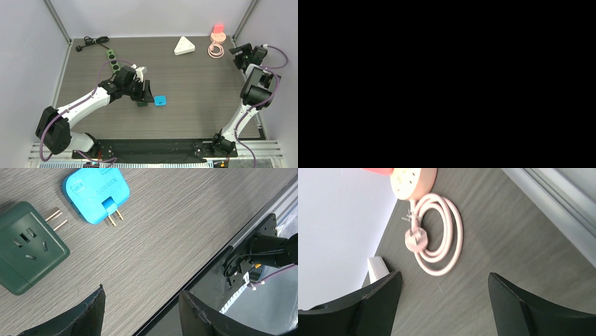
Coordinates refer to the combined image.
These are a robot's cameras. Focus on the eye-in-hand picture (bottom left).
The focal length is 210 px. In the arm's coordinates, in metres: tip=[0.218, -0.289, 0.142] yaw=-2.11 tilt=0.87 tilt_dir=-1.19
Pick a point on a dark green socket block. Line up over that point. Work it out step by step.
Dark green socket block: pixel (20, 245)
Where the gripper would land: (80, 260)
Offset right in the picture ≈ -0.065 m
Offset up in the picture ≈ 0.030 m
Picture right, in the arm's axes = (cos(yaw), sin(yaw)) = (cos(-2.11), sin(-2.11)) = (-0.513, -0.858)
Picture up, in the arm's axes = (-sin(yaw), cos(yaw)) = (0.858, -0.513)
Move = offset right * picture right + offset up * picture up = -0.065 * (-0.513, -0.858) + 0.030 * (0.858, -0.513) = (0.059, 0.040) m
Goal = tip + move = (0.218, -0.289) + (0.059, 0.040) = (0.277, -0.249) m
Length of the move = sqrt(0.059^2 + 0.040^2) = 0.071 m
Lined up before moving (within 0.02 m)? 0.071 >= 0.02, so no
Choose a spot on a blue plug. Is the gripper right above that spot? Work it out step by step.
Blue plug: pixel (95, 189)
Where the gripper would land: (80, 260)
Offset right in the picture ≈ 0.015 m
Offset up in the picture ≈ 0.080 m
Picture right, in the arm's axes = (cos(yaw), sin(yaw)) = (cos(-2.11), sin(-2.11)) = (-0.513, -0.858)
Picture up, in the arm's axes = (-sin(yaw), cos(yaw)) = (0.858, -0.513)
Move = offset right * picture right + offset up * picture up = 0.015 * (-0.513, -0.858) + 0.080 * (0.858, -0.513) = (0.061, -0.054) m
Goal = tip + move = (0.218, -0.289) + (0.061, -0.054) = (0.279, -0.343) m
Length of the move = sqrt(0.061^2 + (-0.054)^2) = 0.081 m
Lined up (within 0.02 m)? 0.081 >= 0.02, so no
